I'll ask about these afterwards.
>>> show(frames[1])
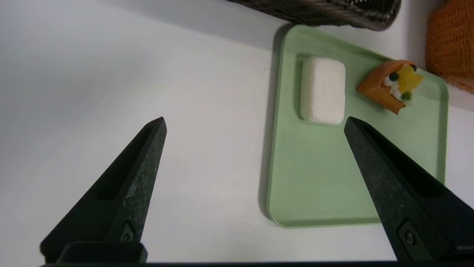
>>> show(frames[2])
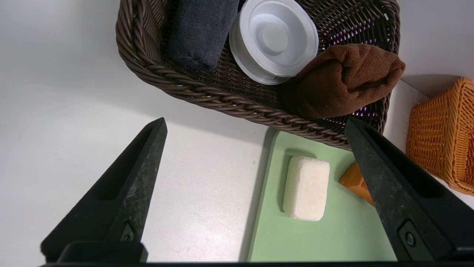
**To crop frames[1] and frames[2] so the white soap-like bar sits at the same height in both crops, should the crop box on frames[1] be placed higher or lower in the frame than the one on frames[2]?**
higher

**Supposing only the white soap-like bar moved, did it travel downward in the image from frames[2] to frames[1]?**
no

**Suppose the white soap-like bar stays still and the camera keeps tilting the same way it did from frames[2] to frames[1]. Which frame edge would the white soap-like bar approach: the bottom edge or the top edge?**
the top edge

